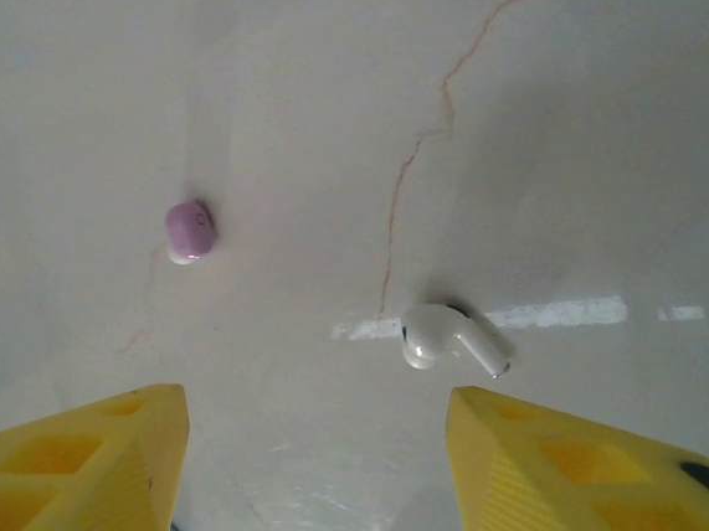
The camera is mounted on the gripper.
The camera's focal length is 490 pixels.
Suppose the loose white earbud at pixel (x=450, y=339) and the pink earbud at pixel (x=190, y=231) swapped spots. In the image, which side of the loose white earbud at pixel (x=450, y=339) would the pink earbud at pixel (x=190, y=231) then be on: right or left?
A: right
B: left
A
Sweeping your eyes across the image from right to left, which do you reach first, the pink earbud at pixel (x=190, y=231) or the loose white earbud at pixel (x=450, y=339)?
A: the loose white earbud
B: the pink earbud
A
